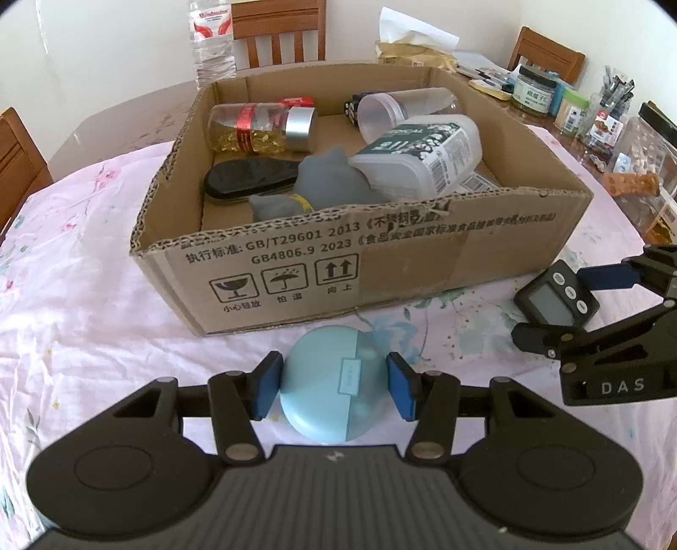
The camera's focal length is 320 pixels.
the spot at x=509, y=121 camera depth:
7.8 inches
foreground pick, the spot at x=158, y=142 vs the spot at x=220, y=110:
the spot at x=220, y=110
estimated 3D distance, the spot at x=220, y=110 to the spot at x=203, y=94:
1.2 inches
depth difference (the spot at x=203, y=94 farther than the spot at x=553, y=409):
6.3 inches
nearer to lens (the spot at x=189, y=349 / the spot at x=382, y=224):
the spot at x=382, y=224
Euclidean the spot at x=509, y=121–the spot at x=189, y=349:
11.0 inches
